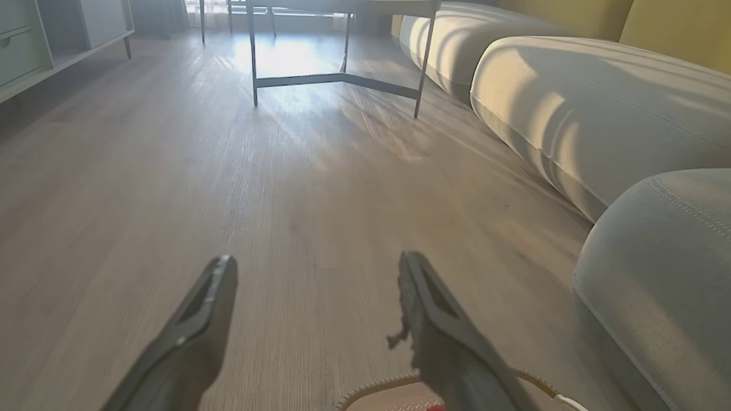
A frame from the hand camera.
Estimate the camera's range to the surface at (242,132). No need to be exact.
61 inches
Estimate the camera's range to the surface at (430,95). No need to be exact.
85 inches
Estimate the camera's range to the long soft sofa at pixel (631,92). No need to be exact.
42 inches
Estimate the camera's range to the surface at (99,227). No need to be exact.
38 inches
Estimate the camera's range to the surface at (269,224). No need to be exact.
41 inches
Estimate the camera's range to the surface at (471,172). No need to be exact.
56 inches
how far the long soft sofa at pixel (631,92) from the surface at (430,95)
No need to be exact.
46 inches
Is it the surface at (610,152) or the surface at (157,252) that's farther from the camera?
the surface at (610,152)
